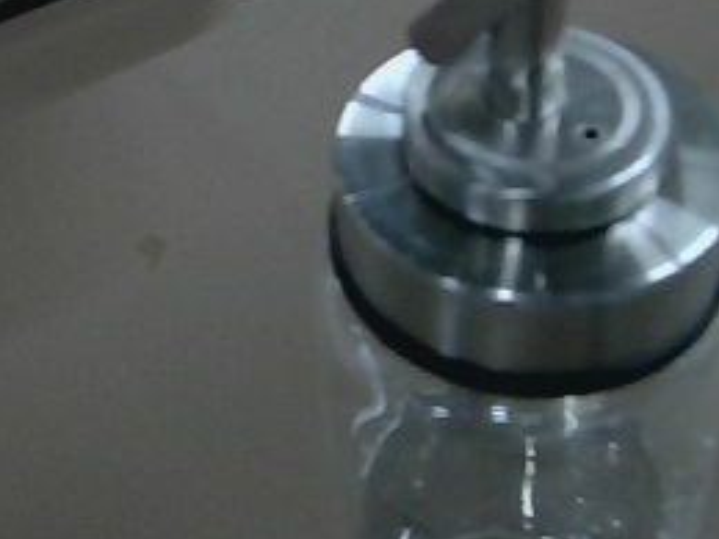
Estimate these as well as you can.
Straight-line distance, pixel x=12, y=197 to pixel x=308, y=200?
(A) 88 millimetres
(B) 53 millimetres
A
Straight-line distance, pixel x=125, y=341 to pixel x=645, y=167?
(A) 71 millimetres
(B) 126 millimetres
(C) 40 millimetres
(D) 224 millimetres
D
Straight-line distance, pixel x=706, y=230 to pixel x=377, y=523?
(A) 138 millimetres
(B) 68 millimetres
B
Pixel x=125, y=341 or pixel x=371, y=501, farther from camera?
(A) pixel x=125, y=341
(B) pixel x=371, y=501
A
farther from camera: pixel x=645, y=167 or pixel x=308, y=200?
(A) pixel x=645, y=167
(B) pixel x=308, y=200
B
